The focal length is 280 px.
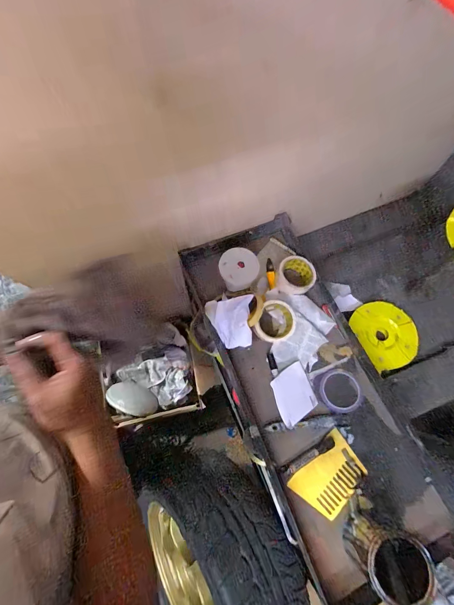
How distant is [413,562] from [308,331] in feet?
1.41

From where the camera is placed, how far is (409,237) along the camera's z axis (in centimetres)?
83.5

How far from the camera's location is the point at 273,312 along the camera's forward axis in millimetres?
696

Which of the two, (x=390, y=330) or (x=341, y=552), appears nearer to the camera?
(x=341, y=552)

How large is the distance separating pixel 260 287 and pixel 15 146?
1.822ft

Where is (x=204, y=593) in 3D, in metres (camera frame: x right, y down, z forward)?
(-0.063, 0.801, 0.768)

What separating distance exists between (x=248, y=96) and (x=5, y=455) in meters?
0.61

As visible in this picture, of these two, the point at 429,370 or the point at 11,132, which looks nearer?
the point at 11,132

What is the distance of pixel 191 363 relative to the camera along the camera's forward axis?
1.08m

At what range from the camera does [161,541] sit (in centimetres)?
88.0

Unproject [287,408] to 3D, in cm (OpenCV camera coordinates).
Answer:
(13.2, 23.1, 61.2)

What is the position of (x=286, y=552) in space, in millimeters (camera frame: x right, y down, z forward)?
(164, 694, 776)

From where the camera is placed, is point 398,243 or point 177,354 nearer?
point 398,243

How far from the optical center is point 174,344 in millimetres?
1094

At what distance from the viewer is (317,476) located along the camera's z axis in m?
0.57

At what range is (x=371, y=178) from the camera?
82.2 cm

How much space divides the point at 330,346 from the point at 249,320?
8.43 inches

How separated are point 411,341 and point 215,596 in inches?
34.12

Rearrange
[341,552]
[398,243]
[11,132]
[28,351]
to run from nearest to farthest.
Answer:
[28,351] < [11,132] < [341,552] < [398,243]

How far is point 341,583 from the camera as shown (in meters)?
0.51

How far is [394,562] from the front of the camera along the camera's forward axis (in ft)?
1.53

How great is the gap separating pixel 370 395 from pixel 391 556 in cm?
27.6

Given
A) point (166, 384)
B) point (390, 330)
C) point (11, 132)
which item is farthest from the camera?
point (166, 384)
